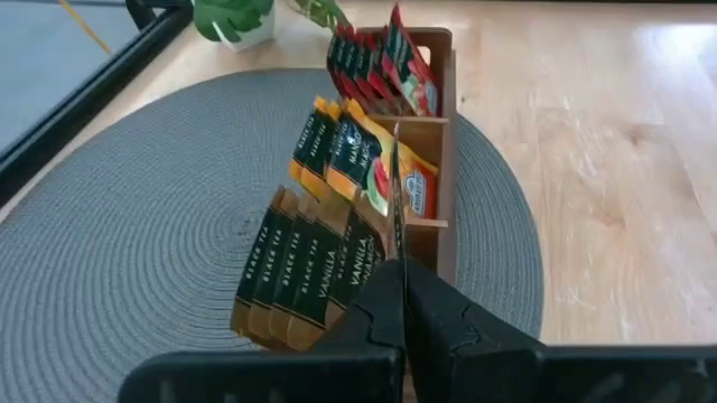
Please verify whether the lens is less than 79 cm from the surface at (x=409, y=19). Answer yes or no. yes
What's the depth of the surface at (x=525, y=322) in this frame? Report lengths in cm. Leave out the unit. 19.4
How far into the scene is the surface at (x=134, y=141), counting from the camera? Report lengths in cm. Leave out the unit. 31.2
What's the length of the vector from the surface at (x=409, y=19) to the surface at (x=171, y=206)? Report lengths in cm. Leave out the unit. 32.0
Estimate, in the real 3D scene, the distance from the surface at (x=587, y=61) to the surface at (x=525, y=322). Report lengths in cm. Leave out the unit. 27.1
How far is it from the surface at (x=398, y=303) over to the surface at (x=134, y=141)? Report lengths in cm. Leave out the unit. 32.2
